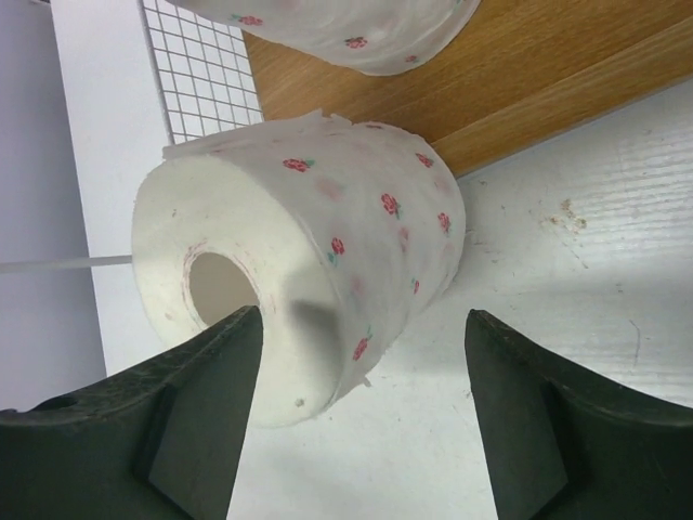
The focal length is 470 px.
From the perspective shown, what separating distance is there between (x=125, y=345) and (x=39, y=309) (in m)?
0.120

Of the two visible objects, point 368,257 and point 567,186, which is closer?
point 368,257

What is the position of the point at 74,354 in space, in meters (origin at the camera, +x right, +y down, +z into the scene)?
(-0.319, 0.111, 0.565)

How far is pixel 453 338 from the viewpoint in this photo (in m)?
0.255

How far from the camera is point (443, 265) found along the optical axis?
0.716 feet

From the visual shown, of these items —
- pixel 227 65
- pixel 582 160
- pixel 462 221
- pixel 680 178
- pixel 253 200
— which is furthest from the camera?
pixel 227 65

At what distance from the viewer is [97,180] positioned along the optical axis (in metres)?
0.515

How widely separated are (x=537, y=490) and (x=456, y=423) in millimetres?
182

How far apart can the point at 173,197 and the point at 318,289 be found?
0.066m

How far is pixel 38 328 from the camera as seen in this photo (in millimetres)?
542

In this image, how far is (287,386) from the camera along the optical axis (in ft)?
0.569

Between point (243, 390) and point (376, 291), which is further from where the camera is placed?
point (376, 291)

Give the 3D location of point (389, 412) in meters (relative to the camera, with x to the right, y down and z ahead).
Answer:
(0.027, 0.094, 0.288)

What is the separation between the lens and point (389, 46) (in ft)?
0.691

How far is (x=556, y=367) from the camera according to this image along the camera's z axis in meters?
0.092

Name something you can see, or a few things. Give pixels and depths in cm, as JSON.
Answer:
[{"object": "bench", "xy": [675, 239], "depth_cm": 18.4}, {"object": "white roll", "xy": [349, 239], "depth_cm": 16.0}]

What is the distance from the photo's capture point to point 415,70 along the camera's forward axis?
9.47 inches

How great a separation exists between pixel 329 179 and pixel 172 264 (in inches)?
2.86
